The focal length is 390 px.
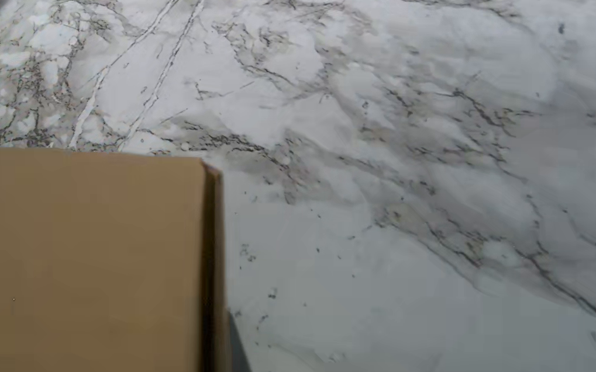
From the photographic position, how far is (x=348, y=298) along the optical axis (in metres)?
0.204

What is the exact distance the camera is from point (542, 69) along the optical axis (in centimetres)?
24.7

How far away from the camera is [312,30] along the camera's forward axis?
0.912ft

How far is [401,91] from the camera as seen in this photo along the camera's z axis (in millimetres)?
249

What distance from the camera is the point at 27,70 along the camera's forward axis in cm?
29.4

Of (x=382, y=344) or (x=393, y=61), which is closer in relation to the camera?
(x=382, y=344)

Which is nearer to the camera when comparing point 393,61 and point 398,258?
point 398,258

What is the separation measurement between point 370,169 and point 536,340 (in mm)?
90

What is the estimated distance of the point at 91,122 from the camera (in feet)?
0.861

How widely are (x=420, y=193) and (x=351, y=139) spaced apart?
0.146 feet

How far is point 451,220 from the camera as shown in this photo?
216 millimetres

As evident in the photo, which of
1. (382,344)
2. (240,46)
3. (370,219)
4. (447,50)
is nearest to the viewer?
(382,344)

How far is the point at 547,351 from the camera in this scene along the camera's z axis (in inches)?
7.59

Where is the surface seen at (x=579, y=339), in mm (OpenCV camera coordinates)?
(103, 52, 194)

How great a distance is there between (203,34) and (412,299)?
0.707ft

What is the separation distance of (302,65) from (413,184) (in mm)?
101

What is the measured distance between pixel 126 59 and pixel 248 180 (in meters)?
0.152

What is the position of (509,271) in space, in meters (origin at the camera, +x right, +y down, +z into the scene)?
(0.087, 0.032, 0.205)

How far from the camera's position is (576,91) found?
0.239 metres

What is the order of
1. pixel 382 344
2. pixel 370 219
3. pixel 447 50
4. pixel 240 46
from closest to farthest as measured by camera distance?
pixel 382 344, pixel 370 219, pixel 447 50, pixel 240 46

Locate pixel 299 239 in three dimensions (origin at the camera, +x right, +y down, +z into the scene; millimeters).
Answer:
(-2, 24, 217)

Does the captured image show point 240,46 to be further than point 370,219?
Yes

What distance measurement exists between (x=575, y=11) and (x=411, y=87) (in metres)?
0.104
